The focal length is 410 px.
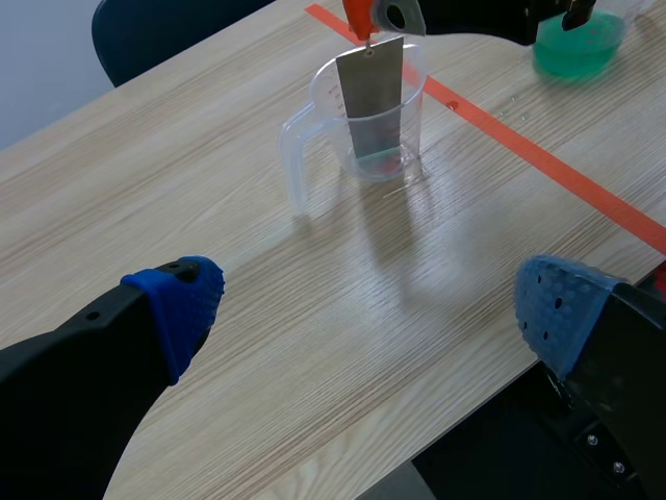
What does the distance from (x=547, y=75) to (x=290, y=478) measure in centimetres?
42.5

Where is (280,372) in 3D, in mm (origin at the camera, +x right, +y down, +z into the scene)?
(-41, 84, 300)

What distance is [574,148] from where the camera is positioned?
348 mm

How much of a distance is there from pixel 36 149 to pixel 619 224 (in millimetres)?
655

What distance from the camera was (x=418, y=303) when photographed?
0.305 m

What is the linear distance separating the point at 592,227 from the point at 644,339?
27.3 centimetres

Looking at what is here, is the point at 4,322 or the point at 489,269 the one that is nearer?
the point at 489,269

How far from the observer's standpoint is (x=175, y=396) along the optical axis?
0.308 metres

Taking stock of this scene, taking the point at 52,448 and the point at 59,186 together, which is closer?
the point at 52,448

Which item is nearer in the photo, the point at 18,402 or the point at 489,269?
the point at 18,402

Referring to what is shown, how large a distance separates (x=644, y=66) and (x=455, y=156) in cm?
20.2

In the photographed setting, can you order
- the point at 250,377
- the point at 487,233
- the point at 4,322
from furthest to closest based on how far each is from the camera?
the point at 4,322
the point at 487,233
the point at 250,377

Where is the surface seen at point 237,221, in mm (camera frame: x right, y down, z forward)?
(-93, -35, 387)

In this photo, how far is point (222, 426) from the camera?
289 mm

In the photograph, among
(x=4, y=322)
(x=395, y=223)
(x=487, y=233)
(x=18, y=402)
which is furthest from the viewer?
(x=4, y=322)

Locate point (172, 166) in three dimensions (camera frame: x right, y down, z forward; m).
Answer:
(-0.182, -0.102, 0.452)

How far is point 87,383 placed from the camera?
0.237ft

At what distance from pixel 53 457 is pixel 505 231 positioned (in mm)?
316

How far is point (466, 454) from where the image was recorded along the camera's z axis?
453 millimetres

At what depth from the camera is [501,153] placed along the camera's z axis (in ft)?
1.187

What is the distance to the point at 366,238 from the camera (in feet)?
1.133

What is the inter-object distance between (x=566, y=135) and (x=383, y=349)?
0.820 feet

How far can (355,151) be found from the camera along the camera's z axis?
33.7cm
